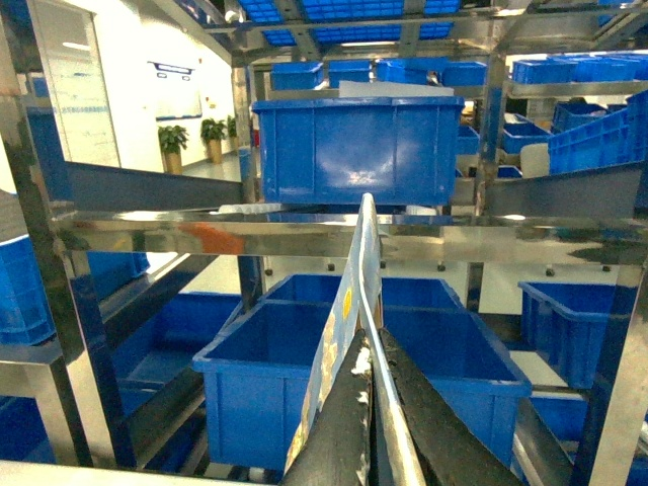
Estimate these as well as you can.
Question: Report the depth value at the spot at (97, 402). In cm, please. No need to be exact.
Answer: That's 54 centimeters.

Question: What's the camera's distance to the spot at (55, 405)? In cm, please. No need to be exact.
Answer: That's 56 centimeters.

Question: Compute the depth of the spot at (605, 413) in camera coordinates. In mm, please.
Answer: The camera is 441 millimeters from the spot at (605, 413).

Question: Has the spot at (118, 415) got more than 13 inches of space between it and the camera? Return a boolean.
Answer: true

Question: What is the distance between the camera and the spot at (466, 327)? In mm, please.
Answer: The spot at (466, 327) sits about 851 millimeters away.

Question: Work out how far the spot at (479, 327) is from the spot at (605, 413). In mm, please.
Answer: About 332 millimeters, straight-line.

